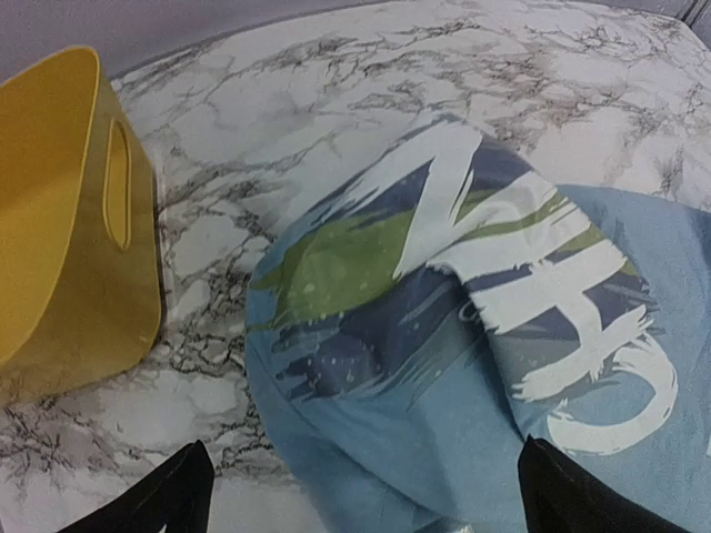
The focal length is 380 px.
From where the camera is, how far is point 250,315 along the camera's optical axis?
0.703ft

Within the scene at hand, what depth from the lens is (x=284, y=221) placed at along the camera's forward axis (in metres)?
0.250

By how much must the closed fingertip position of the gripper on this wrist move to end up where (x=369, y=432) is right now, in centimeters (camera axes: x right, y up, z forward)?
(0.2, -2.4, 7.9)

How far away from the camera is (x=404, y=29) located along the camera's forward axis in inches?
12.91

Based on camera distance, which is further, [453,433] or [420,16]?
[420,16]

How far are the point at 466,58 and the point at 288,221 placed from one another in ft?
0.781

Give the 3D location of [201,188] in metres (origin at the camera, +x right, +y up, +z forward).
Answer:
(-0.121, 0.065, 0.260)

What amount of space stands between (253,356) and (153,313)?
71mm

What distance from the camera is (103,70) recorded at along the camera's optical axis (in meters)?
0.165

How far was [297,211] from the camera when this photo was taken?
0.827 feet

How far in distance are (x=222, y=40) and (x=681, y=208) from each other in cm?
47.9

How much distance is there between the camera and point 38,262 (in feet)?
0.771

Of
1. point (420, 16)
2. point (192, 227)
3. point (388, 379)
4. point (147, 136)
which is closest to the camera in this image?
point (388, 379)

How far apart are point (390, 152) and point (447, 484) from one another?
6.92 inches

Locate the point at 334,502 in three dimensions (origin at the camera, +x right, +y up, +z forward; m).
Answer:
(-0.015, -0.124, 0.177)

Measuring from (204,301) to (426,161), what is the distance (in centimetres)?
16.2

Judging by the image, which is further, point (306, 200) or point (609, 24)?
point (609, 24)

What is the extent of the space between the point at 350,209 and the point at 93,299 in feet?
0.434

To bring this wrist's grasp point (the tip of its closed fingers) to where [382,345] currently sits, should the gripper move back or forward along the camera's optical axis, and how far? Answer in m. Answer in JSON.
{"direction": "forward", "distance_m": 0.082}

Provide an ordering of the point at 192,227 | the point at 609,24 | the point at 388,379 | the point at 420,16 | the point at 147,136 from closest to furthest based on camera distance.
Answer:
the point at 388,379 < the point at 192,227 < the point at 147,136 < the point at 420,16 < the point at 609,24

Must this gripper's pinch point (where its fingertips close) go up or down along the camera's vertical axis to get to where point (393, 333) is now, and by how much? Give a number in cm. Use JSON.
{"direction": "up", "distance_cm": 2.5}

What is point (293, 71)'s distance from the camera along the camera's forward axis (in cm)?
30.2

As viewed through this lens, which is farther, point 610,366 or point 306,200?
point 306,200

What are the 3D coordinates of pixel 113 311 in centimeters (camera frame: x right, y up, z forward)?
(-12.5, -1.9, 16.0)

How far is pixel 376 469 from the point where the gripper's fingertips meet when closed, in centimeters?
8.7

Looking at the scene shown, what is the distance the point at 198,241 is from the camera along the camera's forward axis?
0.246m

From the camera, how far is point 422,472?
16.9 cm
